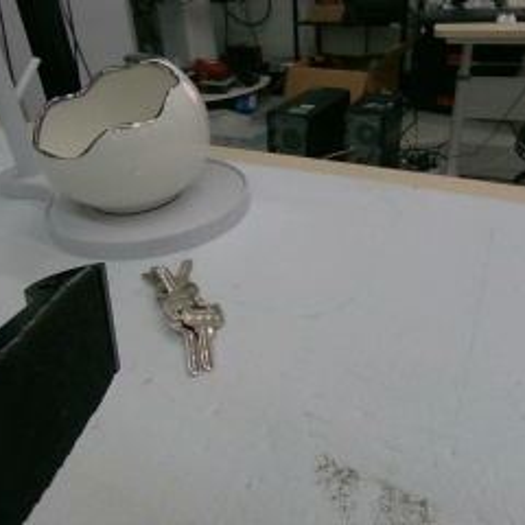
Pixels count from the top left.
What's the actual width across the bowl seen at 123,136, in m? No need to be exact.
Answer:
0.13m
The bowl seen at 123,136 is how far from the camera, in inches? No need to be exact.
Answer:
12in
